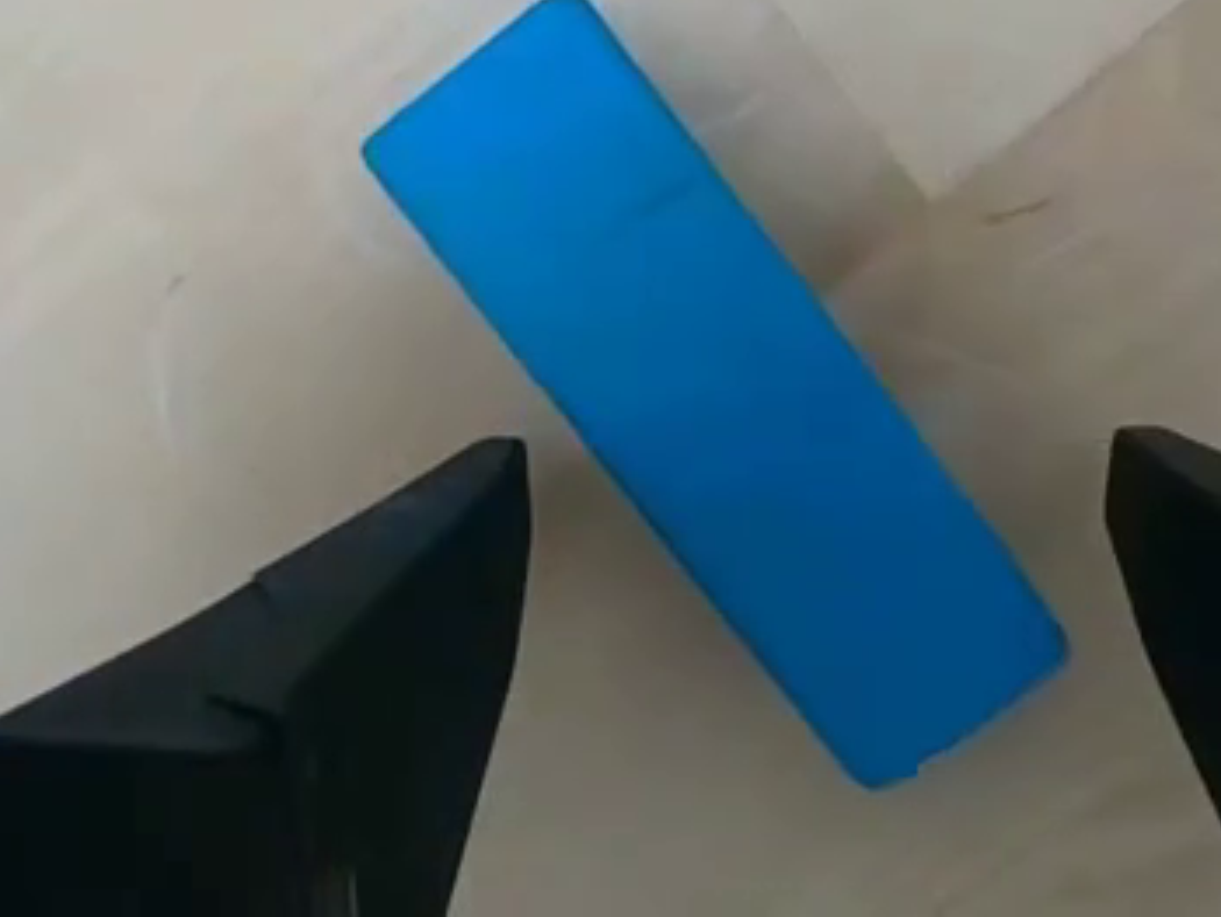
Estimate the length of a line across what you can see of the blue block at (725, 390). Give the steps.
Actual size ≈ 2.3 cm
Edge pixels: (613, 476), (826, 313)
Size in pixels = √((826 − 613)² + (476 − 313)²) = 268 px
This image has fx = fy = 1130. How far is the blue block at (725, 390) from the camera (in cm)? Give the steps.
Distance from the camera = focal length × actual size ÷ size in pixels = 1130 × 2.3 ÷ 268 = 9.7 cm
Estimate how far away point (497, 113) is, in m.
0.087
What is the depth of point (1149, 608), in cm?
9.6
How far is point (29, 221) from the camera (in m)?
0.109
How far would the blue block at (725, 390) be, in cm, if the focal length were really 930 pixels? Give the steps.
Distance from the camera = focal length × actual size ÷ size in pixels = 930 × 2.3 ÷ 268 = 8.0 cm
